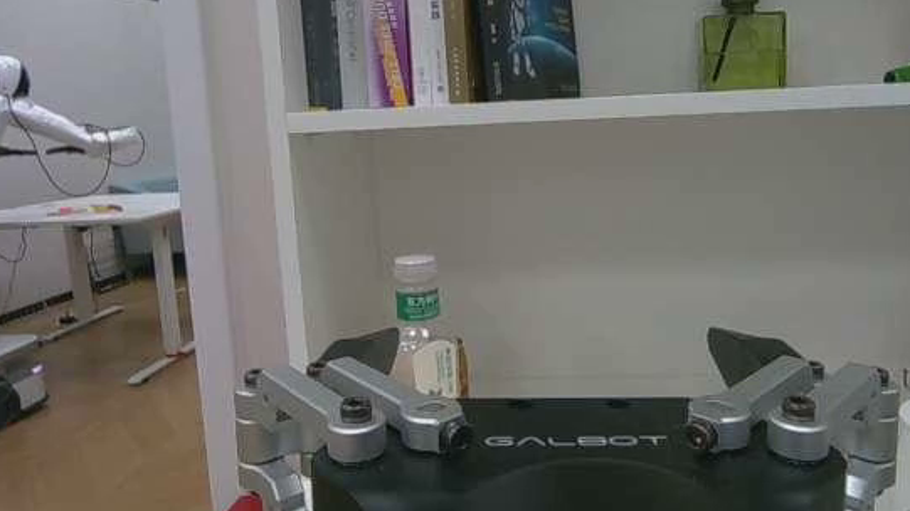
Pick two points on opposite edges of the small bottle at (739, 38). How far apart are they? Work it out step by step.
Physical size ≈ 9.1 cm
Edges: (702, 38), (784, 38)
Size in the image = 784 − 702 = 82 px
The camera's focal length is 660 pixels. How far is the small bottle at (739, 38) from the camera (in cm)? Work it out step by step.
Depth = focal length × physical size / size in the image = 660 × 9.1 / 82 = 73.2 cm
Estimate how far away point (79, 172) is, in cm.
437.0
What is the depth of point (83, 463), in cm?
225.0
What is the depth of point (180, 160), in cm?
69.1
